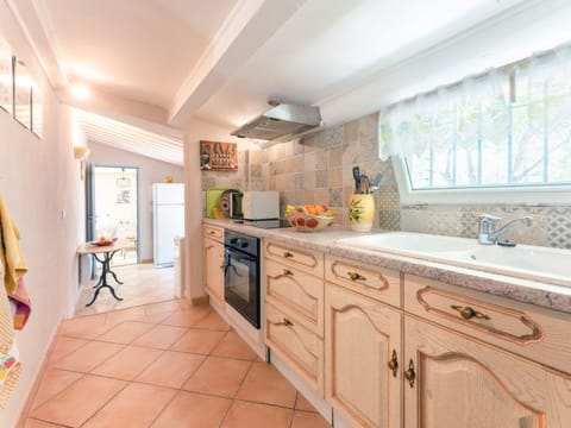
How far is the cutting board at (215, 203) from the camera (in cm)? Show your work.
Edge pixels: (215, 187), (214, 218)
True span ≈ 33.5 cm
Span in pixels = √((215 − 214)² + (218 − 187)²) = 31 px
Focal length ≈ 280 px
Depth = focal length × true span ÷ span in pixels = 280 × 33.5 ÷ 31 = 302.6 cm
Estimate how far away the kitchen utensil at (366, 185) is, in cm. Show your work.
Edge pixels: (365, 174), (365, 193)
True span ≈ 12.9 cm
Span in pixels = 193 − 174 = 19 px
Depth = focal length × true span ÷ span in pixels = 280 × 12.9 ÷ 19 = 190.1 cm
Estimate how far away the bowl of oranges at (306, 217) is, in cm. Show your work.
Edge pixels: (284, 216), (334, 216)
True span ≈ 31.4 cm
Span in pixels = 334 − 284 = 50 px
Depth = focal length × true span ÷ span in pixels = 280 × 31.4 ÷ 50 = 175.8 cm
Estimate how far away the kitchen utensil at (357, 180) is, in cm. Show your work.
Edge pixels: (355, 165), (358, 191)
True span ≈ 17.4 cm
Span in pixels = √((358 − 355)² + (191 − 165)²) = 26 px
Depth = focal length × true span ÷ span in pixels = 280 × 17.4 ÷ 26 = 187.4 cm
